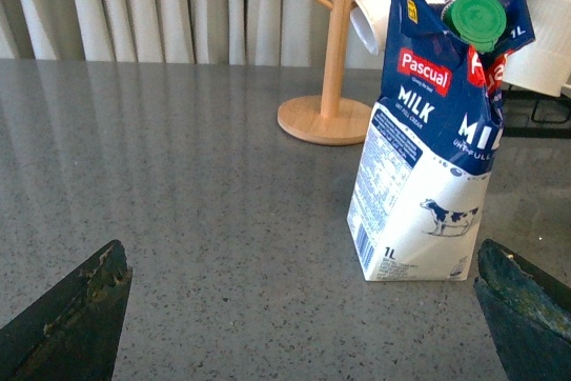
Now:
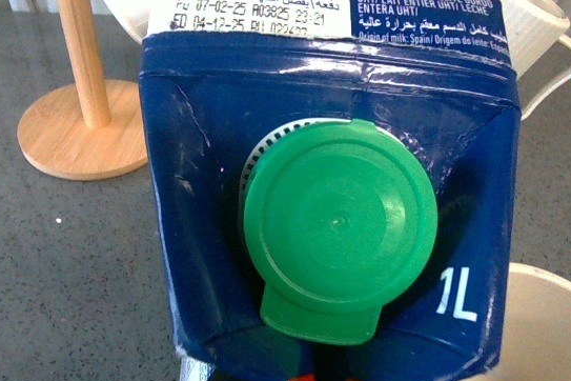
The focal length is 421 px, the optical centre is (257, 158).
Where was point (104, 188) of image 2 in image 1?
[347, 150]
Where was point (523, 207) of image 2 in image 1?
out of view
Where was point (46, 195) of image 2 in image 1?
[310, 151]
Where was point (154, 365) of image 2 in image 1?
hidden
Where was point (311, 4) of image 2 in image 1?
out of view
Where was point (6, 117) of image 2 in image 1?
[261, 115]
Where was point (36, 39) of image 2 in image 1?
[254, 78]
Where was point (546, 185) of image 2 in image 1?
out of view
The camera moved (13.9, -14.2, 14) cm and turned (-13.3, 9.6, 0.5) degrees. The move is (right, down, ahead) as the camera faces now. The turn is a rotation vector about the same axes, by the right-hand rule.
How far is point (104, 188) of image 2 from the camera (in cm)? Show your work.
In image 1: (347, 150)
Lens distortion: small
Corrected for the turn = (347, 150) rotated by (13.3, -9.6, -0.5) degrees = (276, 51)
Shift in x = 276 - 104 = 172 px
Pixels from centre = 276 - 257 = 19 px
Depth = (focal length * move right - pixels from centre * move ahead) / shift = (421 * 13.9 - 19 * 14) / 172 = (5851.9 - 266) / 172 = 5585.9 / 172 = 32.5 cm
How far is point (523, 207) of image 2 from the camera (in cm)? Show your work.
In image 1: out of view, so can't triangulate
Depth by eye ~ 35.9 cm
